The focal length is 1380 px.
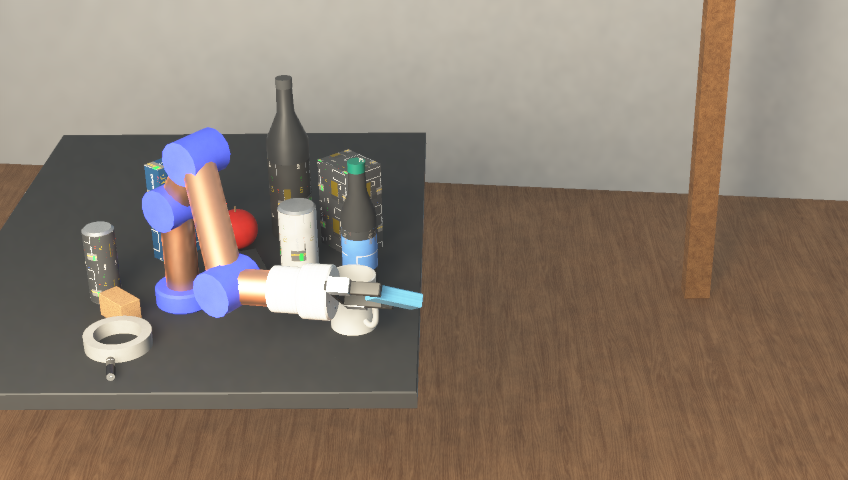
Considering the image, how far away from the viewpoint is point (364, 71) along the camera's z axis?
4590 mm

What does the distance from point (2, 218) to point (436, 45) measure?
60.37 inches

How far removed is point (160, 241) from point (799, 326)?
2056mm

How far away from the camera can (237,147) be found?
292.8 cm

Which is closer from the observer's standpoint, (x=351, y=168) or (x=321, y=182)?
(x=351, y=168)

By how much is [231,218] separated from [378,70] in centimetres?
219.6

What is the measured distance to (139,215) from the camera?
2629 millimetres

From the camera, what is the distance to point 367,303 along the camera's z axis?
6.812 ft

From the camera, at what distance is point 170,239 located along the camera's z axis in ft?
7.342

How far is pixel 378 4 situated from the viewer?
4481 mm

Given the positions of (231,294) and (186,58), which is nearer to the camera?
(231,294)

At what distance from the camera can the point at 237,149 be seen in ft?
9.573

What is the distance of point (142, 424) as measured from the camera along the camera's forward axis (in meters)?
3.429

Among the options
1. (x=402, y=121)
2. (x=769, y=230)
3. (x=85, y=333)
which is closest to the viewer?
(x=85, y=333)

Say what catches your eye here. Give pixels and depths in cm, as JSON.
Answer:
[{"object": "bottle", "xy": [358, 220], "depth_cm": 227.5}]

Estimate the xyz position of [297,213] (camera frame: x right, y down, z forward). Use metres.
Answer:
(-0.215, -0.045, 2.344)

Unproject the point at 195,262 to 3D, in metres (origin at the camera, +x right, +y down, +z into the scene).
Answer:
(-0.377, 0.037, 2.275)

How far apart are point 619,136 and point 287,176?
2.293 meters
